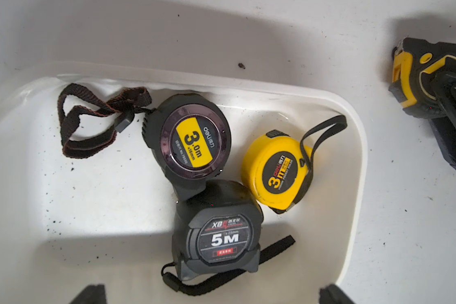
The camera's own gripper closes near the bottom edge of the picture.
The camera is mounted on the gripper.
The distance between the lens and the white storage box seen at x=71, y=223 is 21 centimeters.
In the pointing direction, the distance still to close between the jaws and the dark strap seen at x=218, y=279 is 9 centimeters.
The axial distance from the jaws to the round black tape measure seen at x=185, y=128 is 11 centimeters.
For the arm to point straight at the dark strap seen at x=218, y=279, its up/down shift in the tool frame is 11 centimeters down.
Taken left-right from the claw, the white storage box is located 11 centimeters left.
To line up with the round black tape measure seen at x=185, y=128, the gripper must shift left.
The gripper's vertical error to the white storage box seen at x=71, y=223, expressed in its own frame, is 6 centimeters down.
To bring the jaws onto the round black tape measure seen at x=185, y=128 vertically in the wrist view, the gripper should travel 1 centimeter up.
